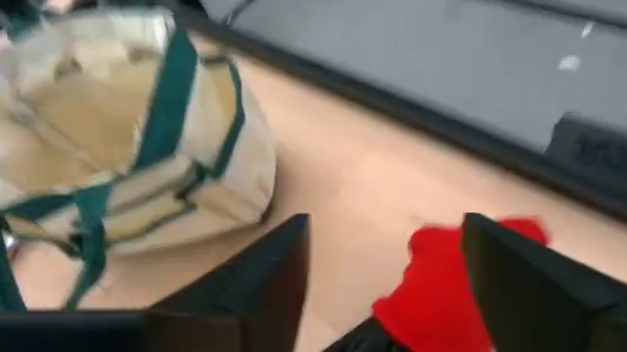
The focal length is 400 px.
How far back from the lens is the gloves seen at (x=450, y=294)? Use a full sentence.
The gloves seen at (x=450, y=294) appears at a camera distance of 20.2 centimeters.
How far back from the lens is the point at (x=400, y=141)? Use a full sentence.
The point at (x=400, y=141) appears at a camera distance of 32.4 centimeters.
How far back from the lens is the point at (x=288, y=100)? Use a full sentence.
The point at (x=288, y=100) appears at a camera distance of 38.4 centimeters.
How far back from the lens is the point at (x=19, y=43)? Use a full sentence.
The point at (x=19, y=43) appears at a camera distance of 29.0 centimeters.
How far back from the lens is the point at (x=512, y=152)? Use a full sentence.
The point at (x=512, y=152) appears at a camera distance of 27.9 centimeters.
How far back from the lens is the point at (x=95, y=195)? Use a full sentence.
The point at (x=95, y=195) appears at a camera distance of 20.2 centimeters.
